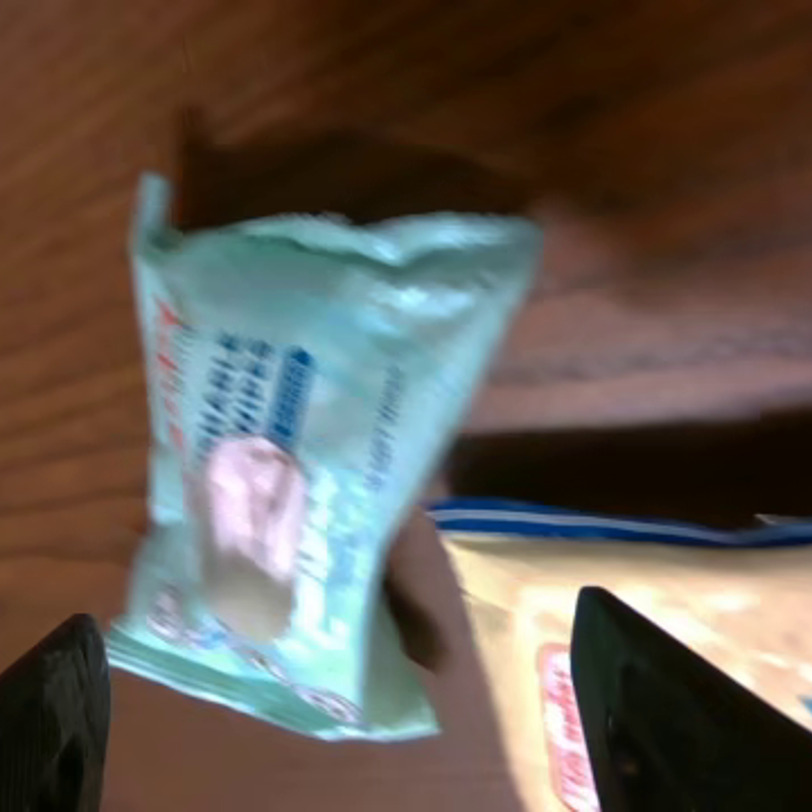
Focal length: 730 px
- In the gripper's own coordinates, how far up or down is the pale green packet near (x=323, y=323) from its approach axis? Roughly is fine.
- It's 0.03 m up in the gripper's frame.
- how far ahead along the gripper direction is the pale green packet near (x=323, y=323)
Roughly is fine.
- That'd be 0.05 m.
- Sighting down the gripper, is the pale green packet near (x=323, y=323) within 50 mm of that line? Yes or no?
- Yes.
